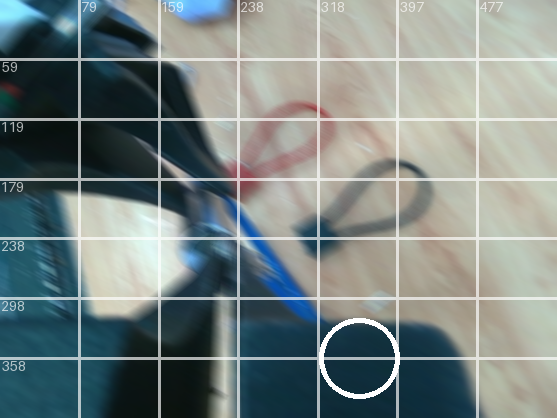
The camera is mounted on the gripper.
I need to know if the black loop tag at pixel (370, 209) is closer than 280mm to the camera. No.
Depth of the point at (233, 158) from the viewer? About 422mm.
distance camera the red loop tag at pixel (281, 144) About 418mm.
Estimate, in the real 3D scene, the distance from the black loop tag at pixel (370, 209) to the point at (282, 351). About 369mm.
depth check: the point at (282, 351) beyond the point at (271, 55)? No.
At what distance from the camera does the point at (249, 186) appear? About 402mm.
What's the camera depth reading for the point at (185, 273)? About 402mm.
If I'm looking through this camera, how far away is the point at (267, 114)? About 428mm.
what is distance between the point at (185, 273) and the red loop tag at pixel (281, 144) About 177mm.
